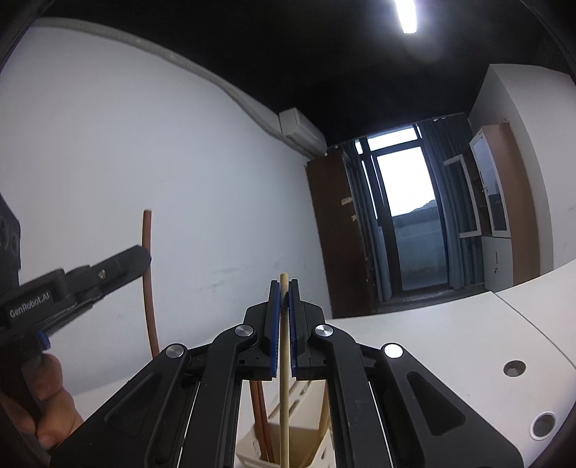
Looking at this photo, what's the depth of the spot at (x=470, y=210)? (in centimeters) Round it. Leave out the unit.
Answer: 202
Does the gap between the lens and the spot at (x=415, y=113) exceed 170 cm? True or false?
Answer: True.
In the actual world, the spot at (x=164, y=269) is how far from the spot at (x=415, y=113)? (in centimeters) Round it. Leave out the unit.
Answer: 313
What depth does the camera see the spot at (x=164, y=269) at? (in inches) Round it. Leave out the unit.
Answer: 31
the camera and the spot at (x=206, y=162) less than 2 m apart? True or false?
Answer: True.
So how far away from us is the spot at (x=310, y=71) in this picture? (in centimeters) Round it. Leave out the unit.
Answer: 156
